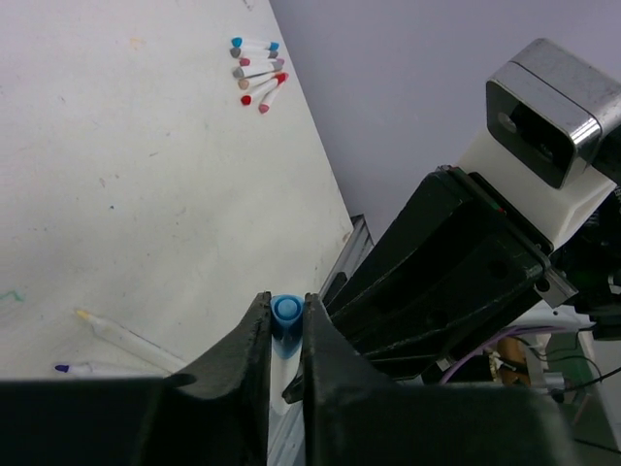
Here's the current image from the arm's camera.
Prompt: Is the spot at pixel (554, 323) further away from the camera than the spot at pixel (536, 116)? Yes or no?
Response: Yes

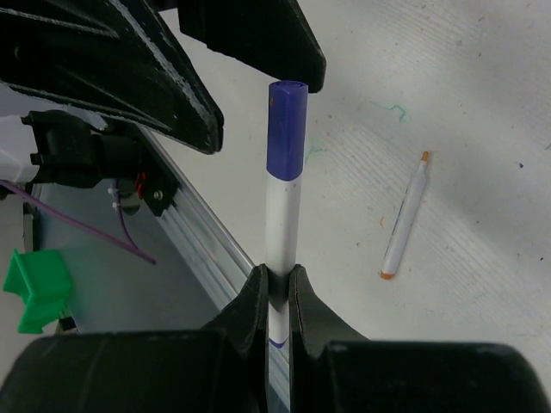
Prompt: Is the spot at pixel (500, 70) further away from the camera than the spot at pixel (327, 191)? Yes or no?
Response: No

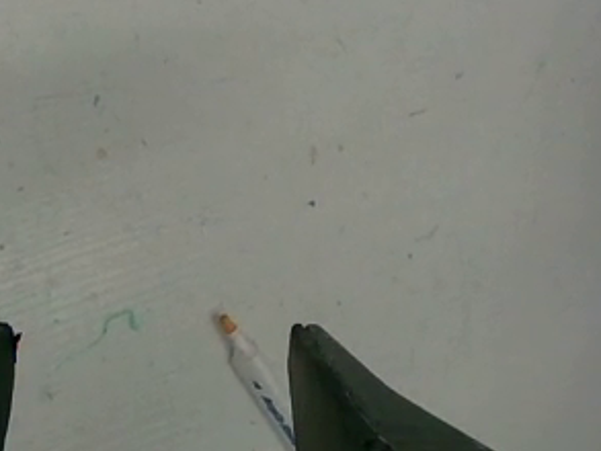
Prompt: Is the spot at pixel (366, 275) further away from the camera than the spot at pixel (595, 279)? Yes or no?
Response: No

